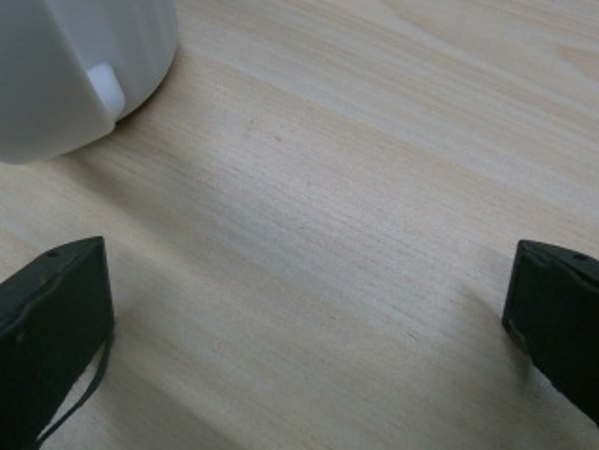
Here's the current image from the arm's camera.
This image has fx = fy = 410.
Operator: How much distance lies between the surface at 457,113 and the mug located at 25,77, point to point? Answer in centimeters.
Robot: approx. 11.9 cm
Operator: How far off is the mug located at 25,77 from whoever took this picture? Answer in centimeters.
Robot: approx. 4.9 cm
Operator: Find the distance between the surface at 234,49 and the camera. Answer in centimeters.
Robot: approx. 13.8 cm
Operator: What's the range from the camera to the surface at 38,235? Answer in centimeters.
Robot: approx. 10.2 cm
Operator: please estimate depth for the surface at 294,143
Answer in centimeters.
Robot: approx. 12.1 cm
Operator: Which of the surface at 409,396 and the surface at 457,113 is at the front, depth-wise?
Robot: the surface at 409,396
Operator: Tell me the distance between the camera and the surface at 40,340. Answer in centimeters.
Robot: approx. 5.8 cm
